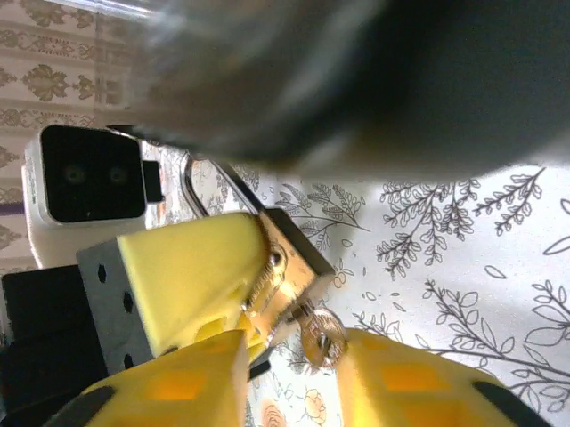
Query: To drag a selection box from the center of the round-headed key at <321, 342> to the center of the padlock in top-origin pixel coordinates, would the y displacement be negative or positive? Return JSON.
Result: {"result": "negative"}
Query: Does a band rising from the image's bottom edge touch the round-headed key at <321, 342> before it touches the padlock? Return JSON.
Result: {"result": "yes"}
